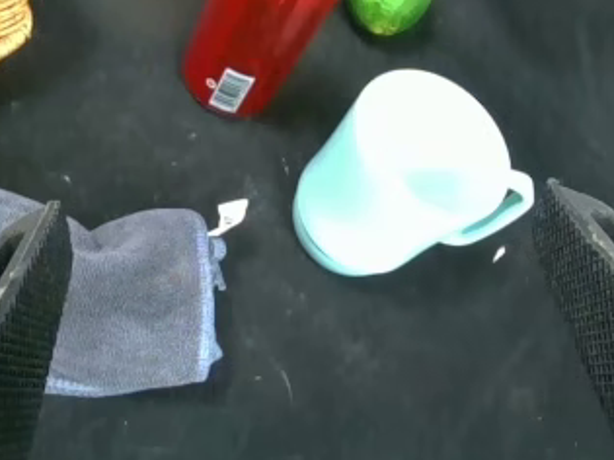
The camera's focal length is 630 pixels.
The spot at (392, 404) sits 33.0 cm from the camera.
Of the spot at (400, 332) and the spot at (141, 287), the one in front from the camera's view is the spot at (141, 287).
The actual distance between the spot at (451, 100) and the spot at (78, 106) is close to 18.8 cm.
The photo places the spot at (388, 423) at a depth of 32.4 cm.
